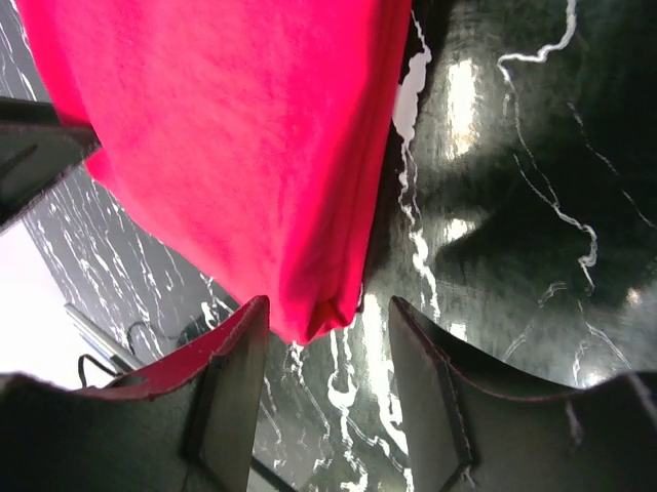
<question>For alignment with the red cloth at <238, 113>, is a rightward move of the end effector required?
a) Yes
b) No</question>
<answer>b</answer>
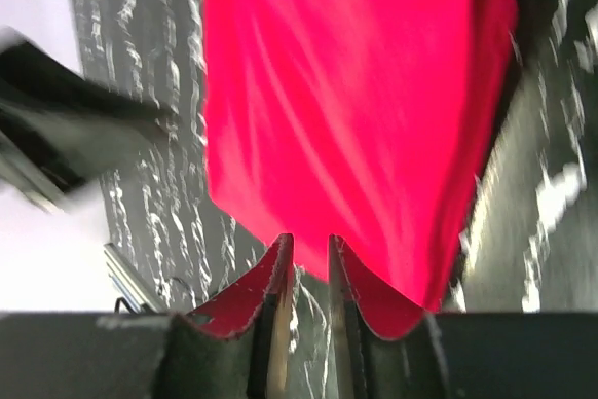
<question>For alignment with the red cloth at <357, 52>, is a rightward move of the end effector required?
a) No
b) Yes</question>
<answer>b</answer>
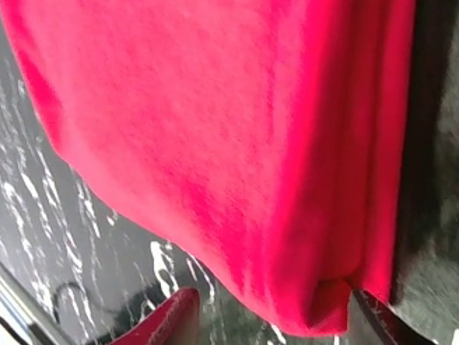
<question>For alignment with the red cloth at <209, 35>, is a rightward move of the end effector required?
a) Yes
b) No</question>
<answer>b</answer>
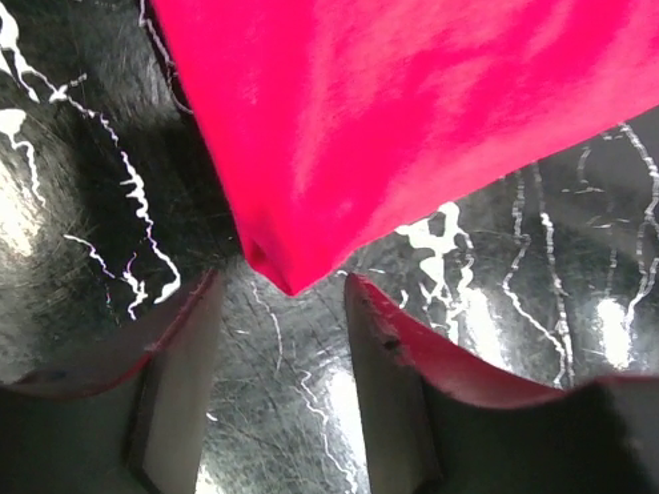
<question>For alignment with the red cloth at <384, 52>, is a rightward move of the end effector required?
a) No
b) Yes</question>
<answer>b</answer>
